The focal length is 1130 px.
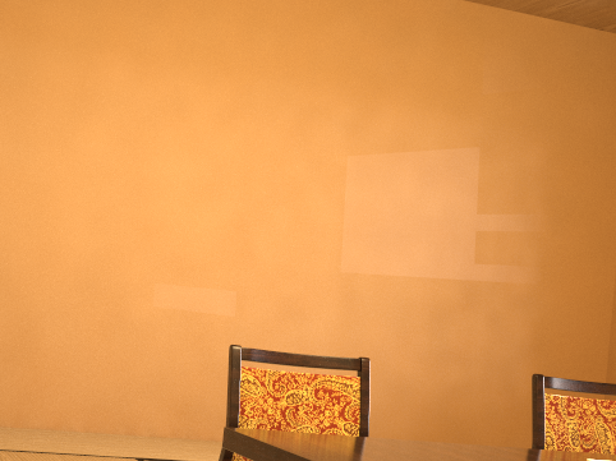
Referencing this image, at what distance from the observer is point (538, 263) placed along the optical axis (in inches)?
255

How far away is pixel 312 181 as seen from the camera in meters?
5.96

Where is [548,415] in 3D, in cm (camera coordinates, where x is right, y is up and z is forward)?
(83, -64, 394)

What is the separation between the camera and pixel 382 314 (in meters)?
6.09

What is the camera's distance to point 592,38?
263 inches

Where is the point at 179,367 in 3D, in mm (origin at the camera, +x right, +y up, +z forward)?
(-643, -685, 5629)

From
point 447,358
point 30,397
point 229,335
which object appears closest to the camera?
point 30,397

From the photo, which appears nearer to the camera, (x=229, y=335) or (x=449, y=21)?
(x=229, y=335)

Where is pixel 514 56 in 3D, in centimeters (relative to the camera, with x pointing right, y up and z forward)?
(115, 97, 647)

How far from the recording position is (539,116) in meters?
6.52

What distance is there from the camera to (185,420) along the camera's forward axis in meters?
5.63

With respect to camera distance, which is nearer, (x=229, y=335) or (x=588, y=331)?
(x=229, y=335)

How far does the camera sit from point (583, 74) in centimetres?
665

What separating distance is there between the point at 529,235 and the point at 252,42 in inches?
75.8

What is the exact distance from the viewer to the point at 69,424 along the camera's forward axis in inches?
213

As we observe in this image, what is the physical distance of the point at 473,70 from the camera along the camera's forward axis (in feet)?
20.9

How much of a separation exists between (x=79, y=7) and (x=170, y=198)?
3.39 ft

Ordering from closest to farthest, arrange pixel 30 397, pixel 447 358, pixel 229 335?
pixel 30 397
pixel 229 335
pixel 447 358

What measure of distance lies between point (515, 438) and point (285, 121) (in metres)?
2.20

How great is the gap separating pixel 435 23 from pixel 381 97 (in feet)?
1.75

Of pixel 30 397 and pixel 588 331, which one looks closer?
pixel 30 397

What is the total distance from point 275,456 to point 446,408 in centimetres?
387

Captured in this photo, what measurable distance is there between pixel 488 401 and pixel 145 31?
274cm
